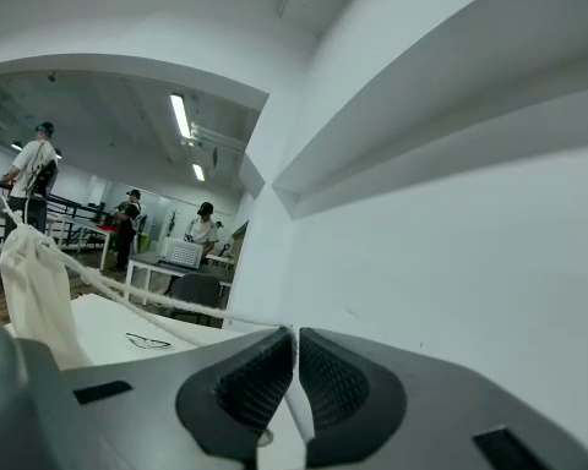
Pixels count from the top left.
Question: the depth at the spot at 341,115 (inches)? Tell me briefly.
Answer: Along the camera's viewing axis, the spot at 341,115 is 15.6 inches out.

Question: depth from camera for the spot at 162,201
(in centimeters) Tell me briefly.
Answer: In this image, the depth of the spot at 162,201 is roughly 528.9 centimeters.

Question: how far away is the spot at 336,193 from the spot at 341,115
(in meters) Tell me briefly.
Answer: The Euclidean distance from the spot at 341,115 to the spot at 336,193 measures 0.291 meters.

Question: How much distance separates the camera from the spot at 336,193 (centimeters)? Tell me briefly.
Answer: The camera sees the spot at 336,193 at a depth of 64.8 centimeters.

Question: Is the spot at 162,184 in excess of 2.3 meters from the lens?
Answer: yes

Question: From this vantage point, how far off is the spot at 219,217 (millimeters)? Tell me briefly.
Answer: Along the camera's viewing axis, the spot at 219,217 is 5874 millimeters out.

